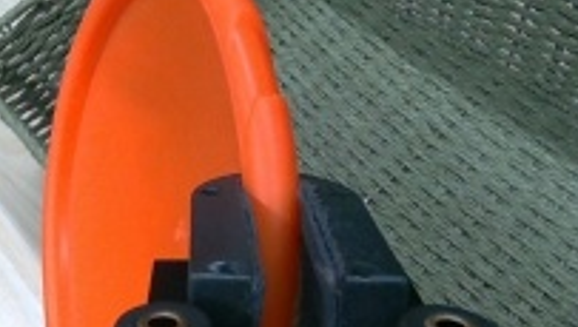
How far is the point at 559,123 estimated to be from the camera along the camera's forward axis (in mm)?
394

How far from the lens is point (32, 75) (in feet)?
1.233

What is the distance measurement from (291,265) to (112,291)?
135mm

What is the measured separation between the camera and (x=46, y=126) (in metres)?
0.412

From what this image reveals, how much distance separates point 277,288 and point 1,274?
362mm

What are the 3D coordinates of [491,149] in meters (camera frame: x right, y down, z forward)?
(0.120, -0.008, 0.391)

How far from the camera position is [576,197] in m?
0.371

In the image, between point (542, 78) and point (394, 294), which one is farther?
point (542, 78)

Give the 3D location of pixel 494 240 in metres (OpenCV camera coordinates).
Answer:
(0.113, 0.043, 0.364)

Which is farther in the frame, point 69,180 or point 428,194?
point 428,194

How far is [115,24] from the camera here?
0.199m

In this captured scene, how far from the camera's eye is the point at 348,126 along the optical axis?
16.22 inches

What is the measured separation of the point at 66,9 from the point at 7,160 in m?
0.139

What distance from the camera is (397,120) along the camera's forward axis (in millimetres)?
409

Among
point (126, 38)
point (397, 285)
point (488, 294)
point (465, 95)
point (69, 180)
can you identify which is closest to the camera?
point (397, 285)

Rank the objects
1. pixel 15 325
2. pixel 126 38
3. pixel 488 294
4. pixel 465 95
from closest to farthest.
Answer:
1. pixel 126 38
2. pixel 488 294
3. pixel 15 325
4. pixel 465 95

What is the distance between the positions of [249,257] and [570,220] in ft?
1.079

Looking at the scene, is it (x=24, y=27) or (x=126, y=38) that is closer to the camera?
(x=126, y=38)

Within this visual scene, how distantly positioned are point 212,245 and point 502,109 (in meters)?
0.355

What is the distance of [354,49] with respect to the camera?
441 mm

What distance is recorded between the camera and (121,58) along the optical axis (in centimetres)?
20.3

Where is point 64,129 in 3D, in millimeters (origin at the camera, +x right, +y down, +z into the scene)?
(-83, -13, 221)

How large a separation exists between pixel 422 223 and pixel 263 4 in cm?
20.8
